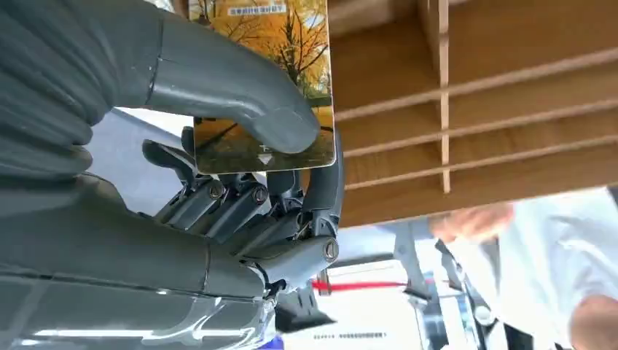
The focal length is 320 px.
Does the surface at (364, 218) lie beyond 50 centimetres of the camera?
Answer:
No
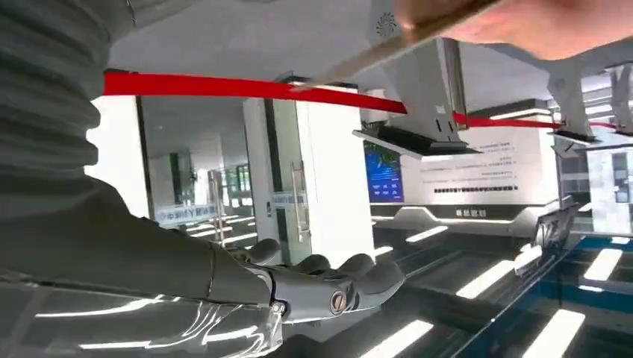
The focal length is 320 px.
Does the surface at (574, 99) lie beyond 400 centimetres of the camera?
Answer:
No
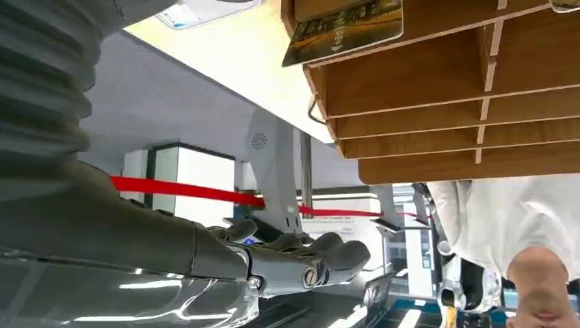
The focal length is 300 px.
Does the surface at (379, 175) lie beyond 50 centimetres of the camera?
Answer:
No
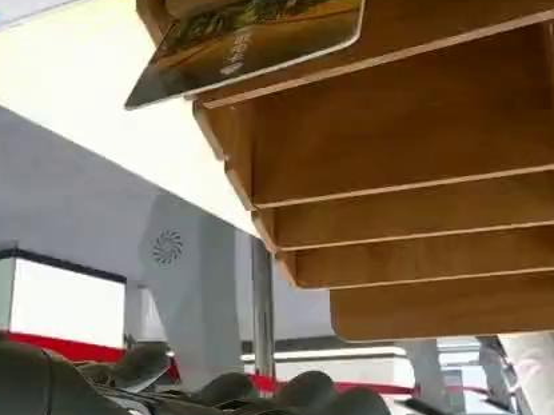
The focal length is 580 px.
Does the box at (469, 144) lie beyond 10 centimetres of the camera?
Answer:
Yes
